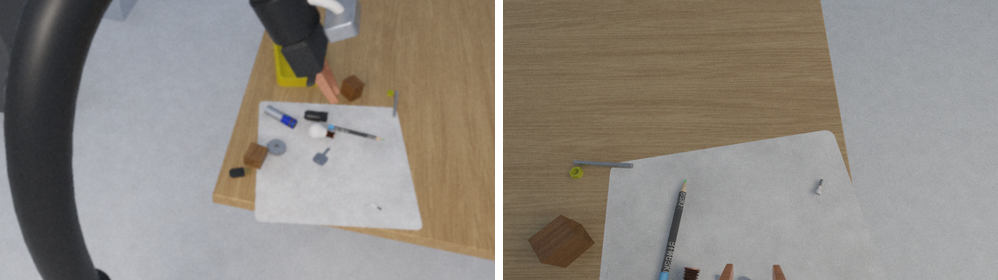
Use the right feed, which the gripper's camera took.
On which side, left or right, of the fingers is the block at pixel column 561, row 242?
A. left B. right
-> A
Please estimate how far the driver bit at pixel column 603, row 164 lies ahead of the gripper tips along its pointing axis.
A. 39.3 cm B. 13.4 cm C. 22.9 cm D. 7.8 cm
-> C
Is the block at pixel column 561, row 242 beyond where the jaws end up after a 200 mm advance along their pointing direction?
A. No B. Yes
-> A
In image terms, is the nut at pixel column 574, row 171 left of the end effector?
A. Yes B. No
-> A
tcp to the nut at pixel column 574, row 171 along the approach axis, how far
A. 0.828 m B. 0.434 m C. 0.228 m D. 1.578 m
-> C
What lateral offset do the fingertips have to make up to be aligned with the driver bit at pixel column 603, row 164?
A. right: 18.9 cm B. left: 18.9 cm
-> B
